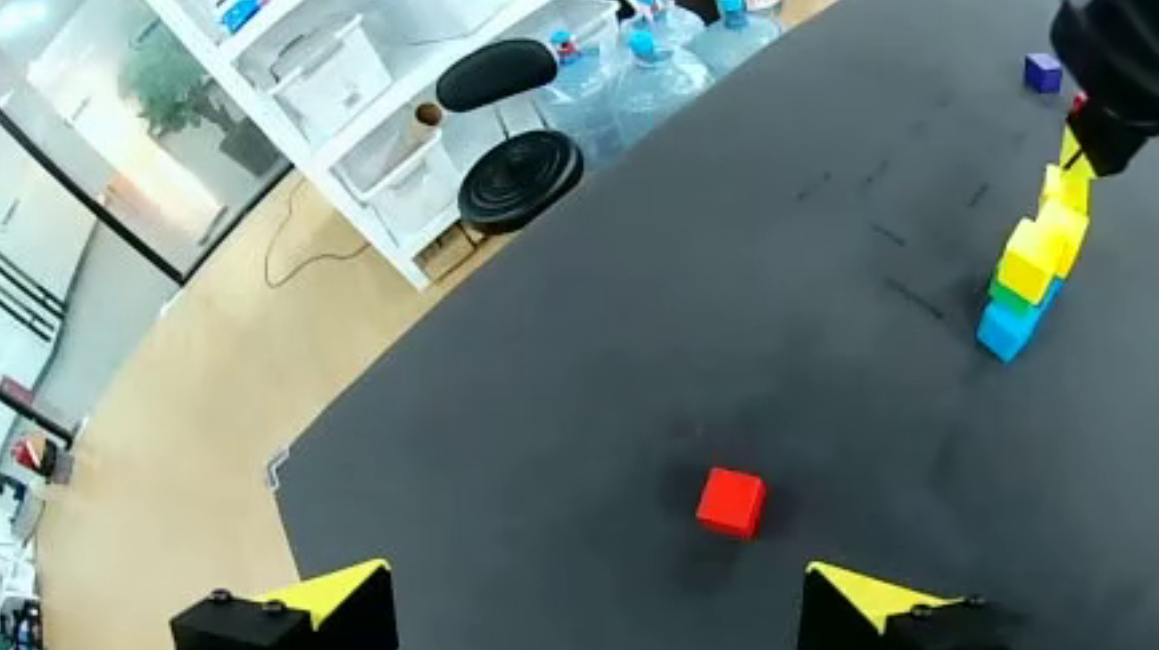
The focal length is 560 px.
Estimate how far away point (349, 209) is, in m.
1.426
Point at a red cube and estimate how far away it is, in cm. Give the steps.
Location: (729, 498)
Edges: (724, 533), (738, 470)
Size in pixels = sqrt((738 - 724)**2 + (533 - 470)**2) = 65 px
Actual size ~ 3.6 cm
Distance = focal length * actual size / size in pixels = 560 * 3.6 / 65 = 31.0 cm
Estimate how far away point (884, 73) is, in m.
0.459
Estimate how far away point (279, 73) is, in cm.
112.3
